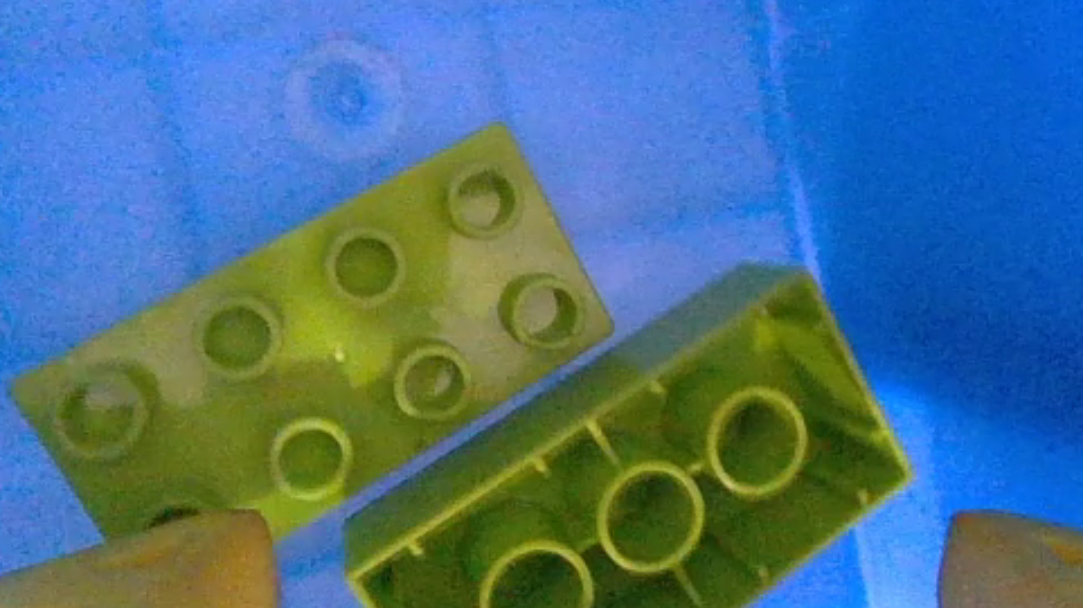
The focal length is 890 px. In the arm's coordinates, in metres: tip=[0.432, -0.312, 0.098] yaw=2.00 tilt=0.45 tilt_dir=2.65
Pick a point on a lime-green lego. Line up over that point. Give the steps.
Lime-green lego: pixel (266, 390)
Spot straight below the gripper: (508, 417)
Offset right in the image ≈ -0.033 m
Offset up in the image ≈ 0.008 m
Image right, in the arm's axes = (cos(yaw), sin(yaw)) = (cos(2.00), sin(2.00)) = (-0.416, 0.909)
Image up, in the arm's axes = (-sin(yaw), cos(yaw)) = (-0.909, -0.416)
Move = offset right * image right + offset up * image up = -0.033 * (-0.416, 0.909) + 0.008 * (-0.909, -0.416) = (0.006, -0.033) m
New position = tip + move = (0.432, -0.312) + (0.006, -0.033) = (0.438, -0.345) m
Length of the move = sqrt(0.006^2 + (-0.033)^2) = 0.034 m
Lined up already (within 0.02 m)? 0.034 >= 0.02, so no
